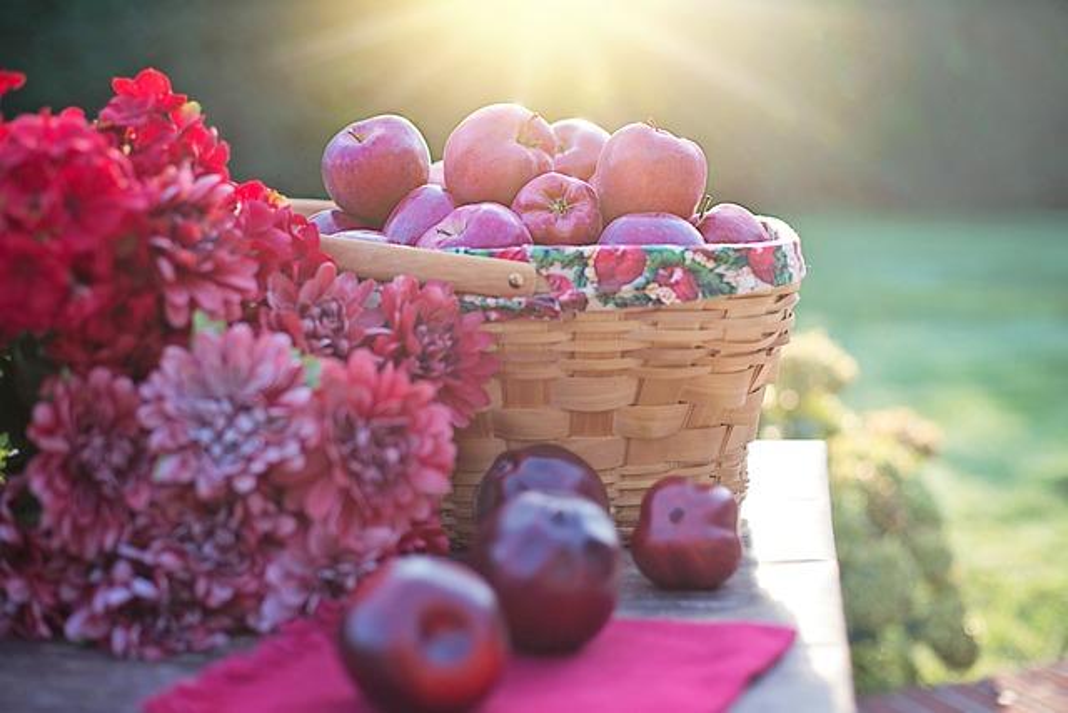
### Where along the depth axis is the surface at (384,284), counting from the camera in feet?
roughly 4.3ft

### quick q: the pink apple seen at (478,229) under 8.8ft from the cam? Return a boolean.
true

### The wicker basket seen at (609,376) is how far from the camera in feet?
roughly 4.4ft

### Does the red apple seen at (551,568) lie farther from the camera than the surface at (648,419)? Return a boolean.
false

